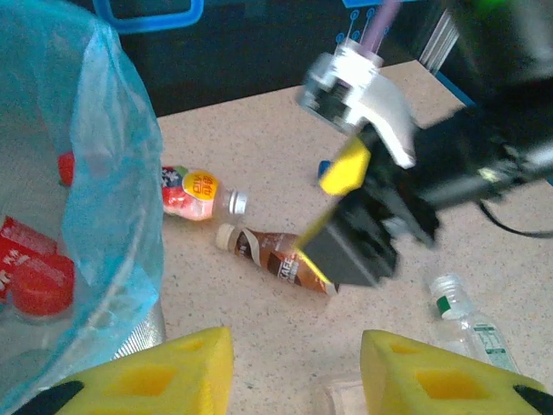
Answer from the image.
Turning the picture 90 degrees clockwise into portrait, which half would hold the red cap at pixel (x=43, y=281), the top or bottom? top
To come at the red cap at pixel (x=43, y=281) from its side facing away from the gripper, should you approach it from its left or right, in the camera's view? left
